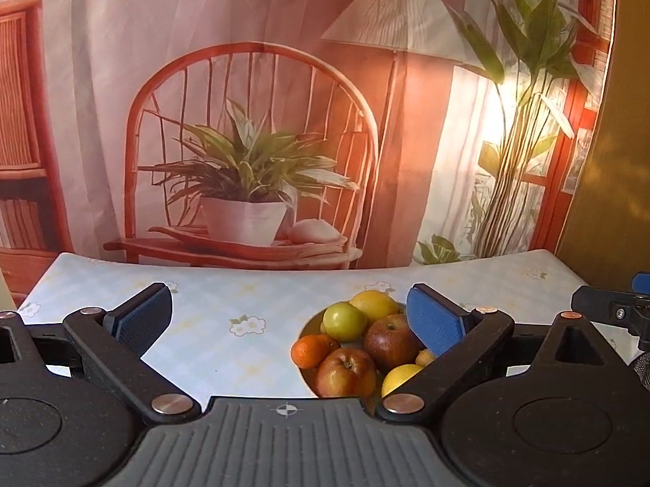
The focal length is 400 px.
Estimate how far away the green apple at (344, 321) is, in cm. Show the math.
True size: about 4.0 cm
Endpoints: (332, 338), (354, 307)
Apparent size = sqrt((354 - 332)^2 + (338 - 307)^2) = 38 px
Distance from the camera = focal length * true size / apparent size = 400 * 4.0 / 38 = 42.1 cm
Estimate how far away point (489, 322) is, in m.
0.089
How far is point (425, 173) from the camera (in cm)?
65.5
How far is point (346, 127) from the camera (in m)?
0.597
